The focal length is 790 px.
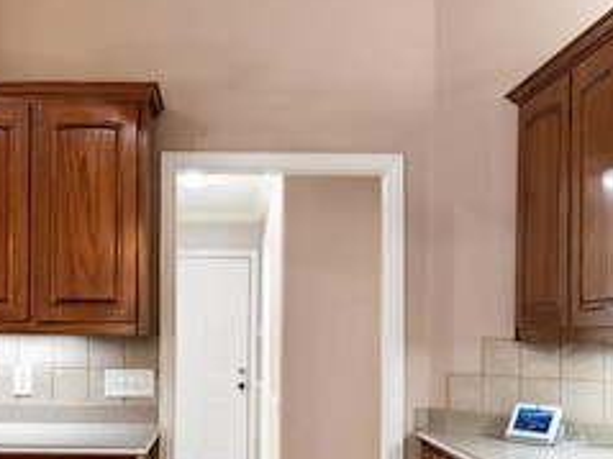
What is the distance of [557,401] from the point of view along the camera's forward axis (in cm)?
296

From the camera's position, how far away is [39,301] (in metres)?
3.09

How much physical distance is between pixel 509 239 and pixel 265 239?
11.4ft

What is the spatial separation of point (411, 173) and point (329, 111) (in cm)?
44

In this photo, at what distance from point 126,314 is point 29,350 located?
0.59 metres

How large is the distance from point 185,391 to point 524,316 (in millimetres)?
4542

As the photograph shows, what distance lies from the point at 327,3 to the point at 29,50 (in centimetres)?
130

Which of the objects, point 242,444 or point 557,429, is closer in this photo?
point 557,429

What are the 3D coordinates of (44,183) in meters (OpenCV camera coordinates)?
(-1.01, -0.16, 3.14)

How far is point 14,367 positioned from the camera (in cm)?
335

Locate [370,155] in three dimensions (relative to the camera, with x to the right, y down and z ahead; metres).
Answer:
(0.28, -0.31, 3.47)

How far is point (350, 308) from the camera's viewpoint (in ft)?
14.8

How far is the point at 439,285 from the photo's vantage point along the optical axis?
335 centimetres

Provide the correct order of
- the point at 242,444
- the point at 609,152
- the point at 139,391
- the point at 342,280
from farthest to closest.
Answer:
the point at 242,444 → the point at 342,280 → the point at 139,391 → the point at 609,152

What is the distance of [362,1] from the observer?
11.7 ft

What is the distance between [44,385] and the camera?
11.0ft

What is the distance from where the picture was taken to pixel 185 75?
11.6 feet

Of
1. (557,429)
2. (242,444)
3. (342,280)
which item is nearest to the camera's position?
(557,429)

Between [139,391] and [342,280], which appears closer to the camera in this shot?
[139,391]

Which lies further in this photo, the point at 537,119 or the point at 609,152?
the point at 537,119

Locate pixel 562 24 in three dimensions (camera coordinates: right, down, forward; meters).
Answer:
(1.00, -0.78, 3.16)

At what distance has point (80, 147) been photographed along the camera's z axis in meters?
3.16

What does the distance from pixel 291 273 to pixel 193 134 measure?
1.32m
